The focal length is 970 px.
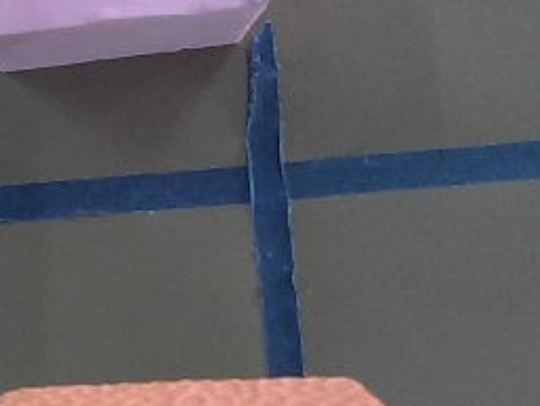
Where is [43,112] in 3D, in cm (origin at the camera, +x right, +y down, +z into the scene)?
(-5.8, -2.3, 24.6)

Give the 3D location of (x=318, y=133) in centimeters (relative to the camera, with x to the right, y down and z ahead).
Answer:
(1.2, -1.8, 25.7)

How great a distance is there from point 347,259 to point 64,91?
0.280 feet

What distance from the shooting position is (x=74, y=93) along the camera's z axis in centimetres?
24.8

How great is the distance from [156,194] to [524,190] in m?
0.095

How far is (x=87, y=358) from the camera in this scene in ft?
0.819

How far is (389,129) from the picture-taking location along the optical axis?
0.260 m

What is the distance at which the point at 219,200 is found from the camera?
25.3cm

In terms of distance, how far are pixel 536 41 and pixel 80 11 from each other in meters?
0.131

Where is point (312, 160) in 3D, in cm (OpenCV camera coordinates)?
(1.1, -1.1, 25.7)

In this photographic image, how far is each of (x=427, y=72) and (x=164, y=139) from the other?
7.0 centimetres

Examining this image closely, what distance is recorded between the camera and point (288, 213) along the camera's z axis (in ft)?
0.841

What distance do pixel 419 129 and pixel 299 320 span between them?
2.31 inches

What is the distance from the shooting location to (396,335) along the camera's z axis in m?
0.261

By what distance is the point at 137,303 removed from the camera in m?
0.251

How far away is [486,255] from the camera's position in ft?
0.867

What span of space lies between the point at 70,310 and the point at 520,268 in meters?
0.117

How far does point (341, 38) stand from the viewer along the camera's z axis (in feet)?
0.845
